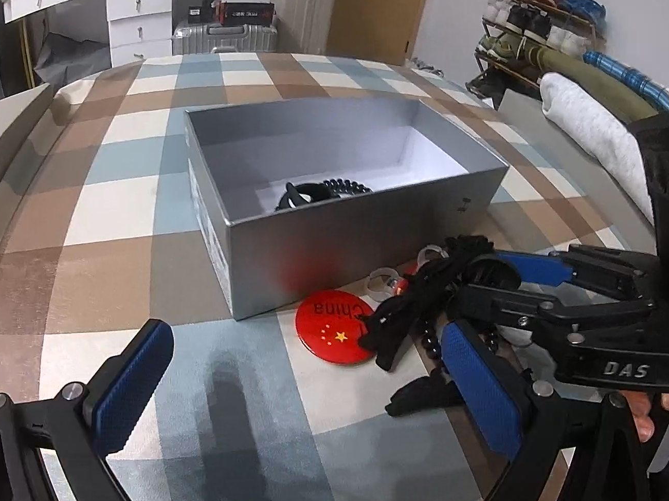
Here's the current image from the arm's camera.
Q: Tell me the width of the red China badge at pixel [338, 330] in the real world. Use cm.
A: 3
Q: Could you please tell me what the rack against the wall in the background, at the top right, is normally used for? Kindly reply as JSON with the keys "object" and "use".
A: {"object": "shoe rack", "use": "storing shoes"}
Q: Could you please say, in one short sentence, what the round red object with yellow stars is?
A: It is a round badge with the word "China" on it.
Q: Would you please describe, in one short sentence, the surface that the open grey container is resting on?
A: It is resting on a surface covered with a checked cloth in blue, brown and white.
